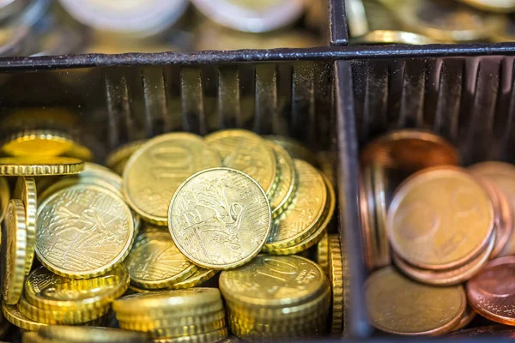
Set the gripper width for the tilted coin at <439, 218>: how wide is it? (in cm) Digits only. 2.2
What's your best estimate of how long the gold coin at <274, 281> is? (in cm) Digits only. 1.9
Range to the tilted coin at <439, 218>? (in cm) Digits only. 17.9
